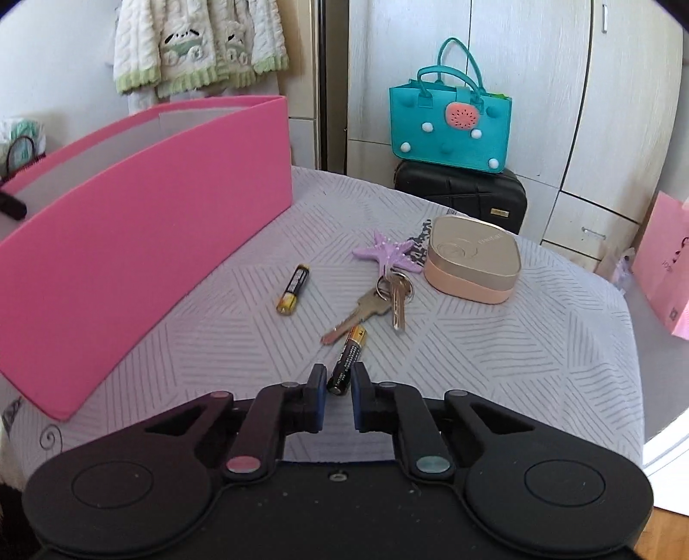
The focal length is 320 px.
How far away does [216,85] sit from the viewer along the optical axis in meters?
0.764

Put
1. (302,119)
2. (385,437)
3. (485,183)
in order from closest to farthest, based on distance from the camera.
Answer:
(385,437)
(485,183)
(302,119)

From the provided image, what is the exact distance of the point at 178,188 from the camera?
172mm

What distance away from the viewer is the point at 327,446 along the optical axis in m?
0.144

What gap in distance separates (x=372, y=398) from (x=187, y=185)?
0.555ft

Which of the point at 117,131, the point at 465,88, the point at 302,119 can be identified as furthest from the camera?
the point at 302,119

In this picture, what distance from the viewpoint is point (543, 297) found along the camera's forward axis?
0.220 metres

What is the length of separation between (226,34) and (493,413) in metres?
1.097

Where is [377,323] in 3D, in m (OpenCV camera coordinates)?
(0.026, 0.015, 0.201)

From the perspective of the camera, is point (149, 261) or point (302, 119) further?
point (302, 119)

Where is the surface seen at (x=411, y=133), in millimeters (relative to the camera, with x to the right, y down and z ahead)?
(184, -412, 704)

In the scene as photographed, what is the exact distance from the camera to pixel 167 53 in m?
0.584

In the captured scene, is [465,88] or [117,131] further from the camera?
[465,88]

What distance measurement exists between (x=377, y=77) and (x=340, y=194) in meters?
0.726

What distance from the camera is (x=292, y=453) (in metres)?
0.141

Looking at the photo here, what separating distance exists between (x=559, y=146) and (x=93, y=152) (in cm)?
105.4

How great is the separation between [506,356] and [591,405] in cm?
7.2

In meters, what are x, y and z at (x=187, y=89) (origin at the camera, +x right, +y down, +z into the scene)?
(-0.423, -0.593, 0.689)

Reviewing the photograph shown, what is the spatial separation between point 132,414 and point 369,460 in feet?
0.436

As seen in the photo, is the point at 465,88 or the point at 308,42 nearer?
the point at 465,88

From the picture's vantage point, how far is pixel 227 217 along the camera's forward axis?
0.749ft

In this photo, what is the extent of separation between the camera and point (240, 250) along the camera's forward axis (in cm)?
25.5

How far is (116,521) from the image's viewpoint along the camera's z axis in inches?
1.34
